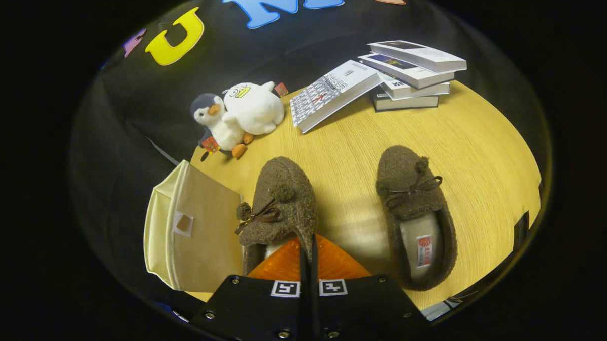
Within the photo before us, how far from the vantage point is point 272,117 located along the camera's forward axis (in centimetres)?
44.6

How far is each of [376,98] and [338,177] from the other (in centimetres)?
22.0

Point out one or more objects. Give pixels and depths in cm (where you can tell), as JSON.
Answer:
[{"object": "wooden table", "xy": [475, 151]}, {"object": "beige fabric storage box", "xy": [193, 232], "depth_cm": 20.2}, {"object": "grey penguin", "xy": [216, 123], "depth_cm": 40.7}, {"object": "white duck", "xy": [254, 107], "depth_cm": 40.3}]

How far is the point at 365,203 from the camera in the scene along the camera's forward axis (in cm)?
25.7

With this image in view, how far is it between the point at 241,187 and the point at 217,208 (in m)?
0.133

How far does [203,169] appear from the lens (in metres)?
0.556

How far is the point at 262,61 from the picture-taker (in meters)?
0.447

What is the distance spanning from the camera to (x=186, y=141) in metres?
0.733

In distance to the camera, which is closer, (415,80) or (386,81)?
(415,80)

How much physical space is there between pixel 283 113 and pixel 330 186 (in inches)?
12.27

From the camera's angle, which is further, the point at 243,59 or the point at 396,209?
the point at 243,59

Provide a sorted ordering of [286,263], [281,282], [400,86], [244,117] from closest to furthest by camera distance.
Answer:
[281,282]
[286,263]
[400,86]
[244,117]

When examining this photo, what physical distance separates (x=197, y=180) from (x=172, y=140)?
0.740 meters

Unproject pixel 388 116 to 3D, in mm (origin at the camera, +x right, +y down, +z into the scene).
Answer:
(188, -140, 318)

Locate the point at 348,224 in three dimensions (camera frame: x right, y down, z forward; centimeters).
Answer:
(7.3, 10.1, 25.2)

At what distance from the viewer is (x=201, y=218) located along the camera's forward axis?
23.2 centimetres

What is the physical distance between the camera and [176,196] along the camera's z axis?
0.655 feet

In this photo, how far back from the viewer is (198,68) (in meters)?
0.415
